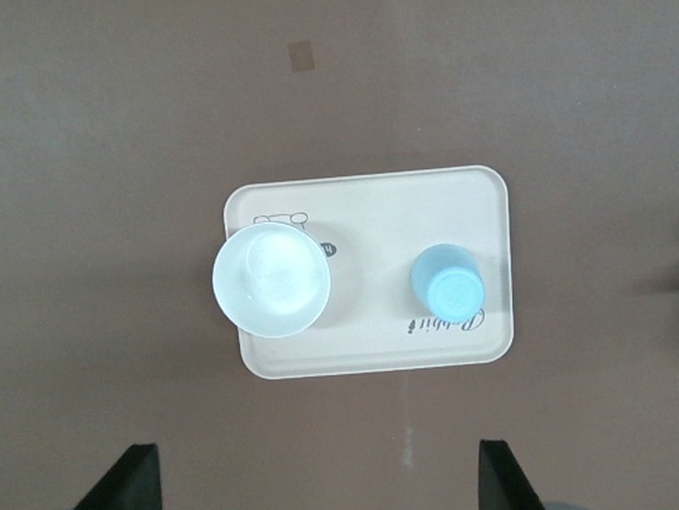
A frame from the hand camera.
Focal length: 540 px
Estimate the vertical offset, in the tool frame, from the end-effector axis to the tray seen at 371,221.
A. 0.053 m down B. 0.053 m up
B. 0.053 m up
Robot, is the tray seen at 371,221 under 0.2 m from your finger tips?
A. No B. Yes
A. No
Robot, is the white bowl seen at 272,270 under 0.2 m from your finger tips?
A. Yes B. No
B. No
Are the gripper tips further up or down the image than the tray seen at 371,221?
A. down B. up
A. down
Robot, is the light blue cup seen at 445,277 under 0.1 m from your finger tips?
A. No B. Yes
A. No
